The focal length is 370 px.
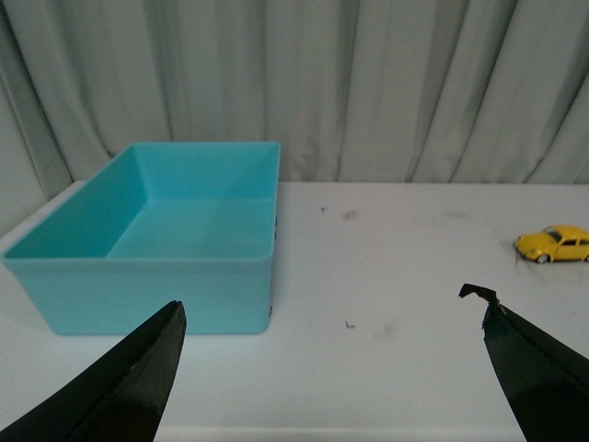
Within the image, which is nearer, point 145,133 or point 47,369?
point 47,369

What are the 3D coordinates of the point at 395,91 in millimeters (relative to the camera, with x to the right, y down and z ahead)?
(163, -217, 590)

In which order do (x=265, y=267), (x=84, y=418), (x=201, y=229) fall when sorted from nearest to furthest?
1. (x=84, y=418)
2. (x=265, y=267)
3. (x=201, y=229)

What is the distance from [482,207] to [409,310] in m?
0.348

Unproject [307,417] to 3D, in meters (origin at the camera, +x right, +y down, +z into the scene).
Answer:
(0.012, 0.174, 0.332)

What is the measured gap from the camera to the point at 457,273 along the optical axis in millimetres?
516

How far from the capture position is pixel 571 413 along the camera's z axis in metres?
0.071

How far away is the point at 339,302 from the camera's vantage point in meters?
0.463

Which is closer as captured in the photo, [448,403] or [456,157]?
[448,403]

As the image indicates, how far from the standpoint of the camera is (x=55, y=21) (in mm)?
534

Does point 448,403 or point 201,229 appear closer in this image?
point 448,403

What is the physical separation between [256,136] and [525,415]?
598 mm

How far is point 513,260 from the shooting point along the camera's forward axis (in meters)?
0.542

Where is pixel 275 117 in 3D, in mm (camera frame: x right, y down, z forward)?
(-31, -183, 616)

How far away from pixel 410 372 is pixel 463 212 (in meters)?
0.400

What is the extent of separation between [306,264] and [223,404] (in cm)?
23.7

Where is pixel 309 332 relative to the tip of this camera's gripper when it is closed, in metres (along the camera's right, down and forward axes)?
(0.009, 0.099, 0.315)

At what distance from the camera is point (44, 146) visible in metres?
0.623

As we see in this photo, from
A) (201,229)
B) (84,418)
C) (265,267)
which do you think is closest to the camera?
(84,418)

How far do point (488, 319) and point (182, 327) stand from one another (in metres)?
0.082

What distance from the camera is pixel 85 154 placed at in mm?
646

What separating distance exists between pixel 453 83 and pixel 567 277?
0.335 meters

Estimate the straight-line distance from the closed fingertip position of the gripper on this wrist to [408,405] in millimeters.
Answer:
301

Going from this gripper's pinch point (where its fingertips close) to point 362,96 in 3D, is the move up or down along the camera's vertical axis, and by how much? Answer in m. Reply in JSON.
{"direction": "up", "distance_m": 0.232}

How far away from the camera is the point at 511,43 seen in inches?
21.81

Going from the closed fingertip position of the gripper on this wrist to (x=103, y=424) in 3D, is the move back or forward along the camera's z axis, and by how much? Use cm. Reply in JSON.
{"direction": "back", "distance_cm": 3.7}

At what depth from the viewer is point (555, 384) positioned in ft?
0.246
